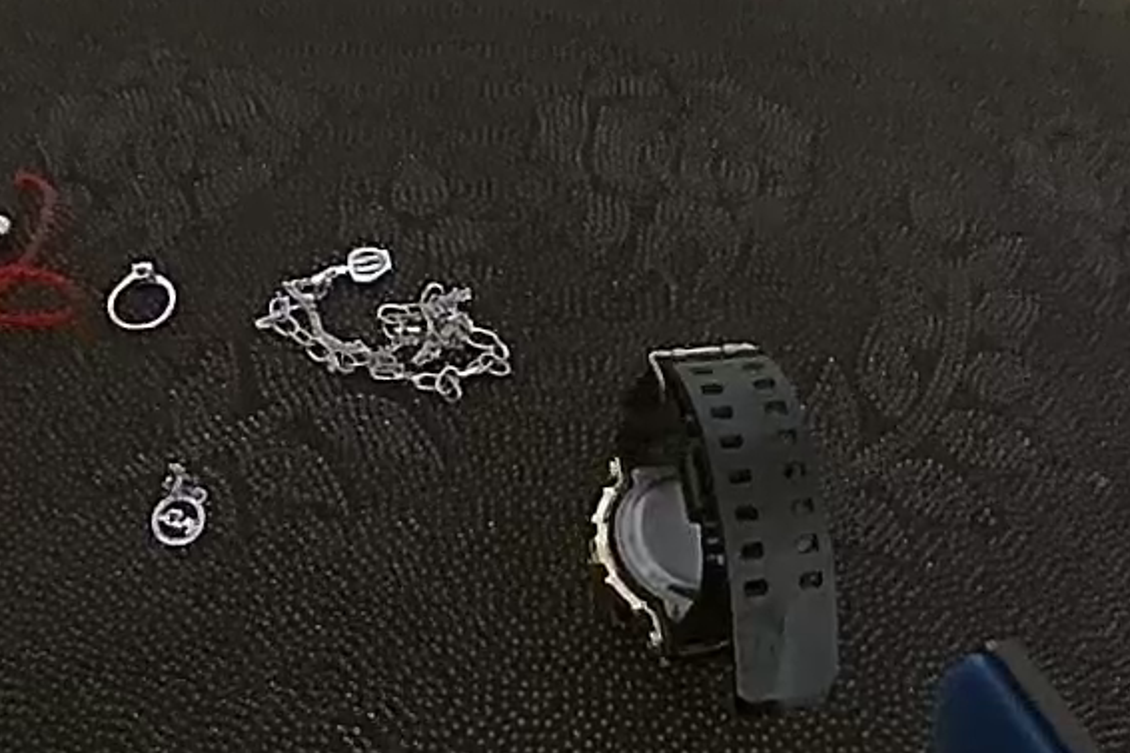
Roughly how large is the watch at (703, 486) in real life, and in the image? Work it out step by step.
Physical size ≈ 6.2 cm
Opposite edges: (689, 349), (721, 651)
Size in pixels = √((721 - 689)² + (651 - 349)²) = 304 px
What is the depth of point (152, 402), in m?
0.31
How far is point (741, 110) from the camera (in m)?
0.40
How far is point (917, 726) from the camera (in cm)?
25.1
